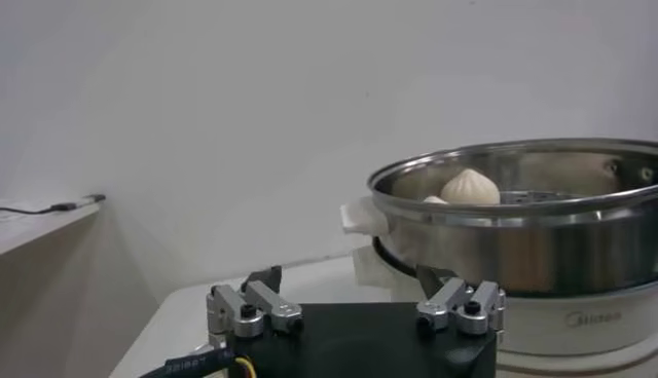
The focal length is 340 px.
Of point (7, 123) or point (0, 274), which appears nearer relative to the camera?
point (7, 123)

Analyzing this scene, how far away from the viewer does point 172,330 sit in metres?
0.552

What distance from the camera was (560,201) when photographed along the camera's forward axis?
0.226m

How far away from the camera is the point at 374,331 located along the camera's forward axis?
15.8cm

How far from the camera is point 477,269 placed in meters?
0.263

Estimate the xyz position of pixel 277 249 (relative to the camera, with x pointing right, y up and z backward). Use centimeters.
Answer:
(-11.6, -11.9, -71.0)

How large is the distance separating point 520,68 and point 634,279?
557 mm

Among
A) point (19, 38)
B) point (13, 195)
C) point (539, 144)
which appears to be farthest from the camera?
point (13, 195)

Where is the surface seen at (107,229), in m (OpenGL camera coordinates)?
(-0.448, -0.074, -0.667)

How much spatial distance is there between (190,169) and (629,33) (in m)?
0.918

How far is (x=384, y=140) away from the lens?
0.680 meters

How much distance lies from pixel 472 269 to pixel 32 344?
90.1 cm

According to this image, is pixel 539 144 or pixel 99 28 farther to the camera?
pixel 99 28

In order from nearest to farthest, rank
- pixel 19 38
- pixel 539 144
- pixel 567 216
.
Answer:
pixel 567 216 → pixel 539 144 → pixel 19 38

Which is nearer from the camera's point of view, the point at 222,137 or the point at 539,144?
the point at 539,144

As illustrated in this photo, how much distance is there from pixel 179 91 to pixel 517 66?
0.660m

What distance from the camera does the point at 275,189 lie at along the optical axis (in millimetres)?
681

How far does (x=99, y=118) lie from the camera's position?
0.619 m

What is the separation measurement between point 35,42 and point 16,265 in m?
0.428

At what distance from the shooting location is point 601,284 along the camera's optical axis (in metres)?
0.239

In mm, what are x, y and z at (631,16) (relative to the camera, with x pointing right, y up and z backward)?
(595, 348, -667)

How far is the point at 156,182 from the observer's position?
2.151ft

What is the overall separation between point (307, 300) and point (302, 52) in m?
0.447
